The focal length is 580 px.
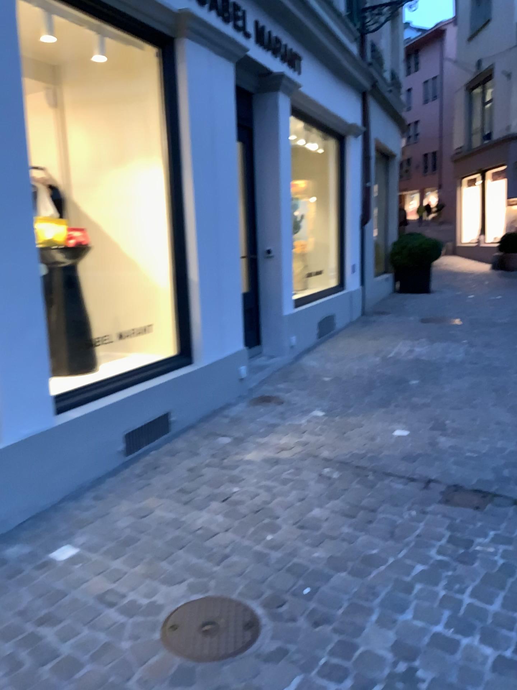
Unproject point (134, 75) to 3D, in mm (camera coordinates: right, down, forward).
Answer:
(-849, -1810, 3992)

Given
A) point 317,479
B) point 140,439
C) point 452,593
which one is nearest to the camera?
point 452,593

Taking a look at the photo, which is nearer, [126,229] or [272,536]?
[272,536]

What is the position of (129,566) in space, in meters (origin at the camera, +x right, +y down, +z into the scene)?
(-0.51, 0.91, 2.30)

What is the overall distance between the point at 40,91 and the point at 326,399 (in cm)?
313

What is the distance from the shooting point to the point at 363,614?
1.98 metres

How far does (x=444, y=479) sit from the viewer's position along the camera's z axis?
299cm

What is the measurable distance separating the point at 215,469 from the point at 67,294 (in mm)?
1432

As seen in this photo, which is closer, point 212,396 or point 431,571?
point 431,571

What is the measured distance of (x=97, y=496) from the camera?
2.90m

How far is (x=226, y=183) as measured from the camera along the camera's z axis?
4320mm

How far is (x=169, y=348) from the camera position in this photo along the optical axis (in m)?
4.25

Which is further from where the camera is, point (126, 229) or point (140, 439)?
point (126, 229)

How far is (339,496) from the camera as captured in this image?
2850 mm

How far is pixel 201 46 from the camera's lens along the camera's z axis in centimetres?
398

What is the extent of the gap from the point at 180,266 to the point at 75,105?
1428 millimetres

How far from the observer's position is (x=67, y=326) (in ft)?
11.8

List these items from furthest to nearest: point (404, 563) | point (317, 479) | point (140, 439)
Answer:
point (140, 439), point (317, 479), point (404, 563)

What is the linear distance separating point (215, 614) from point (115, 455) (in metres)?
1.47

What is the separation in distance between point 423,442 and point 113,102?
3.11m

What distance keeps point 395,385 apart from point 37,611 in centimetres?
332

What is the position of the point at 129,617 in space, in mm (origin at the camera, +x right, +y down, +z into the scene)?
(-442, 965, 1992)

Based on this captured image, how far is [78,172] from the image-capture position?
14.0 feet
